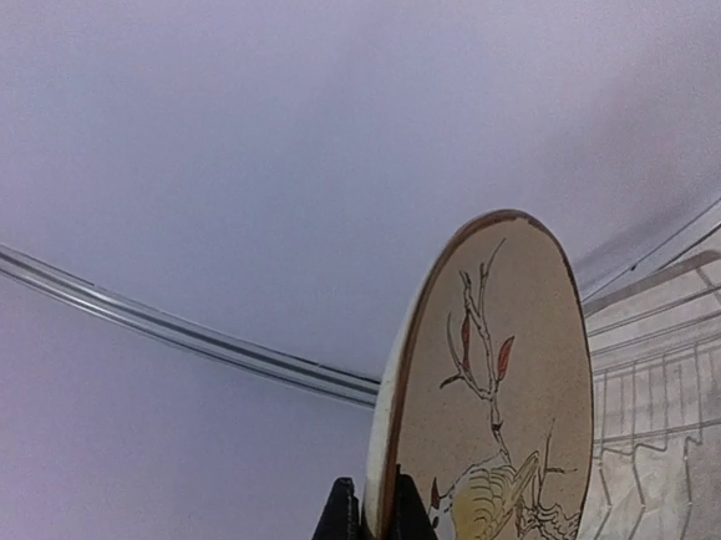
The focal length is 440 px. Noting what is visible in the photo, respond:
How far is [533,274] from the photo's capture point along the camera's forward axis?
0.171 metres

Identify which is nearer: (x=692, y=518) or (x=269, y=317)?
(x=692, y=518)

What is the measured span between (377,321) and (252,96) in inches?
11.84

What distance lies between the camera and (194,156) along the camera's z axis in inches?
13.52

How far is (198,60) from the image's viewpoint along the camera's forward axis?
10.77 inches

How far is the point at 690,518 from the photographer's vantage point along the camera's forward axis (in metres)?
0.217

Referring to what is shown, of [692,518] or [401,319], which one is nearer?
[692,518]

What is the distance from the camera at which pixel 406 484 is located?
0.279ft

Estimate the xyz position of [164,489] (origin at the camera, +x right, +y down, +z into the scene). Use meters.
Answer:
(-0.242, 0.270, 0.460)

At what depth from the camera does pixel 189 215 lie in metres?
0.402

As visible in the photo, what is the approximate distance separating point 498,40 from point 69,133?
36.4cm

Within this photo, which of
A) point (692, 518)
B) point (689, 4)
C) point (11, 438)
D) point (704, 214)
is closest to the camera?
point (689, 4)

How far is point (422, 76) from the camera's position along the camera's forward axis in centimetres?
27.1

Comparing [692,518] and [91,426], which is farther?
[91,426]

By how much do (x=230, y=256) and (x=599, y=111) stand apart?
0.366 m

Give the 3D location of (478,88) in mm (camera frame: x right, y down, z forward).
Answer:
(79, -122, 272)

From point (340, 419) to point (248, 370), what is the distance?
0.154 meters

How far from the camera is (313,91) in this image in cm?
28.8

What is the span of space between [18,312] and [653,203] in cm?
74.4

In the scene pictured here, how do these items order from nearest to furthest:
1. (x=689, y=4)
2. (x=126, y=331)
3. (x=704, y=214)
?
(x=689, y=4)
(x=704, y=214)
(x=126, y=331)

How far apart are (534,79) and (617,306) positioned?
0.235 meters

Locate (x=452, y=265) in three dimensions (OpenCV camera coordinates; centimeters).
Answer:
(2.6, -0.1, 12.2)

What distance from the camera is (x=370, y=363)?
0.601 m
